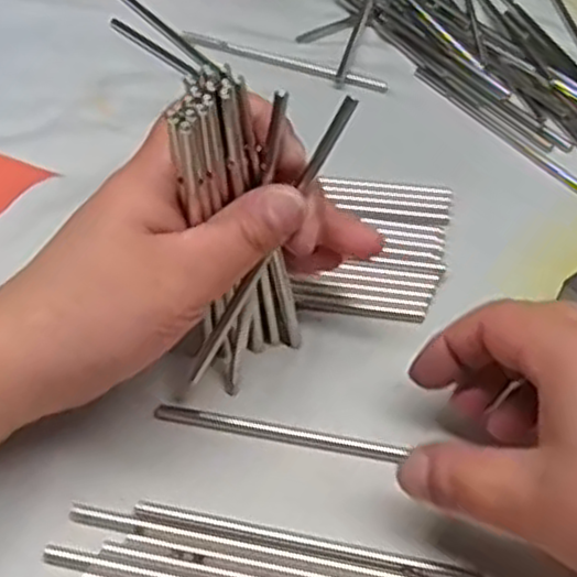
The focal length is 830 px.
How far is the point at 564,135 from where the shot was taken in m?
0.419

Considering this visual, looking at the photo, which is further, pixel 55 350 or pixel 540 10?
pixel 540 10

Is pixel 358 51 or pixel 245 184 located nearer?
pixel 245 184

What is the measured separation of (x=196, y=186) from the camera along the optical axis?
266mm

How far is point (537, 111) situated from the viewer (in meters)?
0.430

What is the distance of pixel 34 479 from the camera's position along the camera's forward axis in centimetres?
30.2

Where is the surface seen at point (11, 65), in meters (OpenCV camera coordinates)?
(-0.146, -0.118, 0.442)

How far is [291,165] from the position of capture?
0.284 meters

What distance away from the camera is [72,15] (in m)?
0.471

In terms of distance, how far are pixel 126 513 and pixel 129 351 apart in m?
0.066

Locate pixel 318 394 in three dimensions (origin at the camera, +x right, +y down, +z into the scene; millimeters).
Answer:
(12, 41, 331)

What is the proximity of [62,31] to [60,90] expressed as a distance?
5.1cm

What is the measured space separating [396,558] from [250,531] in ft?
0.168

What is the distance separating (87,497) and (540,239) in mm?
223

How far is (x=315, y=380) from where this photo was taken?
0.335 meters

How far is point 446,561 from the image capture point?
290 millimetres

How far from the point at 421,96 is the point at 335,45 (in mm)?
61

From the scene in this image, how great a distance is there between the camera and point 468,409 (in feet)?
0.998

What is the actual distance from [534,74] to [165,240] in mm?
270

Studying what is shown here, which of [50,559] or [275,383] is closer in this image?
[50,559]

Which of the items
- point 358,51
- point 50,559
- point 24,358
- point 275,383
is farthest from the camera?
point 358,51

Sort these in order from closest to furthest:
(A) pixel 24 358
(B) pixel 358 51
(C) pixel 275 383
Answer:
(A) pixel 24 358, (C) pixel 275 383, (B) pixel 358 51

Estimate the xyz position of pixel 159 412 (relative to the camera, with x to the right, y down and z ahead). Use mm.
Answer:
(-49, 47, 323)
